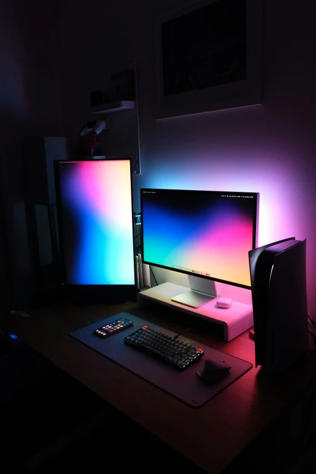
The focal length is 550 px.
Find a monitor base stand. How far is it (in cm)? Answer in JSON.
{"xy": [206, 311], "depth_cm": 220.6}
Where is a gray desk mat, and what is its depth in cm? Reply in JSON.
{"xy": [157, 367], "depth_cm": 195.1}
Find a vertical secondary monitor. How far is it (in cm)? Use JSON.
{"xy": [95, 222], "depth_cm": 254.1}
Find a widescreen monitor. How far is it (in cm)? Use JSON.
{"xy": [201, 232], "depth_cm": 222.7}
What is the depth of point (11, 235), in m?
3.120
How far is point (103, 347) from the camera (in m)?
2.093
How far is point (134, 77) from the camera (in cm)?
261.8
